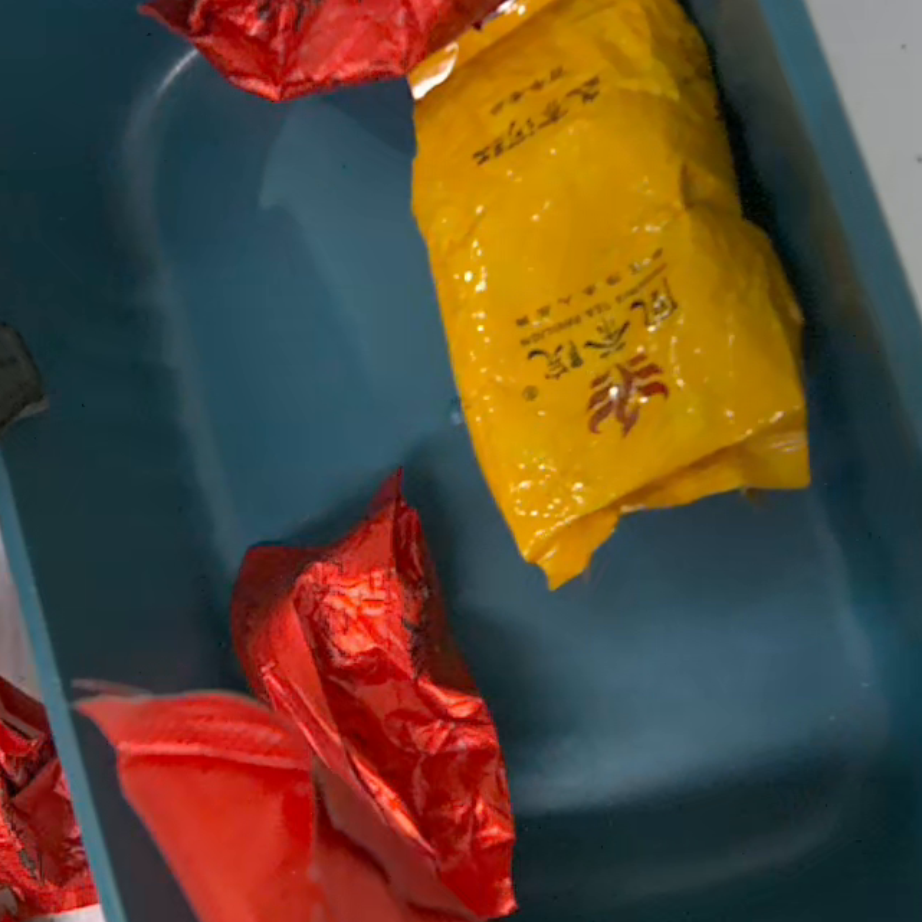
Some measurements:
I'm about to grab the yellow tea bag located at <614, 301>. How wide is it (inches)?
My estimate is 2.2 in.
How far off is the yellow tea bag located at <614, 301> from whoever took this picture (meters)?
About 0.172 m from the camera.
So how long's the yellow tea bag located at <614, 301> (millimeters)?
I'd guess 94 mm.
